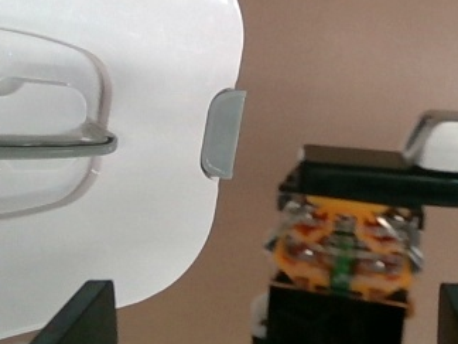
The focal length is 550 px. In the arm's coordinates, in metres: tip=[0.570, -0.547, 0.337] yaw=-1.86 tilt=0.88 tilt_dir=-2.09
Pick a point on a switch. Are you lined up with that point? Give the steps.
Switch: pixel (335, 283)
Spot straight below the gripper: (8, 167)
Error right in the picture: about 0.017 m
Error up in the picture: about 0.005 m, ignoring height (the point only appears below the landing spot because of the viewpoint)
Picture right, in the arm's axes = (cos(yaw), sin(yaw)) = (cos(-1.86), sin(-1.86)) = (-0.285, -0.958)
Picture up, in the arm's axes = (-sin(yaw), cos(yaw)) = (0.958, -0.285)
Move = error right * picture right + error up * picture up = 0.017 * (-0.285, -0.958) + 0.005 * (0.958, -0.285) = (0.000, -0.018) m
Target = tip + move = (0.570, -0.547) + (0.000, -0.018) = (0.570, -0.565) m
Length of the move = sqrt(0.000^2 + (-0.018)^2) = 0.018 m
Lined up (within 0.02 m)? 0.018 < 0.02, so yes
